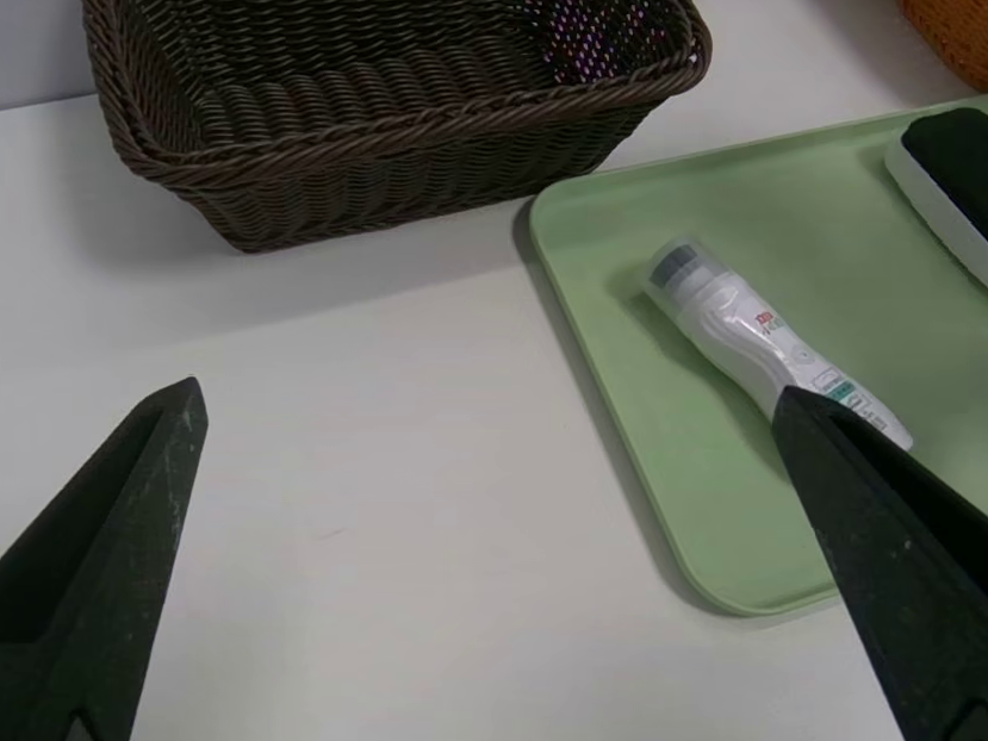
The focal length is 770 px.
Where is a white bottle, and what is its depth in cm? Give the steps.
Location: (722, 313)
Opposite edges: (747, 392), (797, 336)
Size in pixels = sqrt((797 - 747)^2 + (392 - 336)^2) = 75 px
True size: about 3.5 cm
Depth = focal length * true size / size in pixels = 770 * 3.5 / 75 = 35.9 cm
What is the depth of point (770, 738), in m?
0.322
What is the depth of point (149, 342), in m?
0.412
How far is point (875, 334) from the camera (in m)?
0.418
